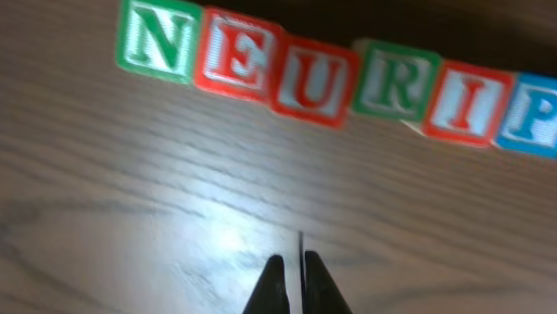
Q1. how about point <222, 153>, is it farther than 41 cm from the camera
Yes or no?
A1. No

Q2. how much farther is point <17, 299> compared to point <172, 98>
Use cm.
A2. Approx. 3.6 cm

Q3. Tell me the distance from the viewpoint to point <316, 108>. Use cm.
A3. Approx. 13.8 cm

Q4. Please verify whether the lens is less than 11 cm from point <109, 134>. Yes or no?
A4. No

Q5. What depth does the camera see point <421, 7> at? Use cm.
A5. Approx. 15.4 cm

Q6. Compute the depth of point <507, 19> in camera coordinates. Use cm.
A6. Approx. 15.5 cm

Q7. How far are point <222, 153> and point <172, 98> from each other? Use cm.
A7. Approx. 3.5 cm

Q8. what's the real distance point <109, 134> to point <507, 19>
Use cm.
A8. Approx. 19.4 cm

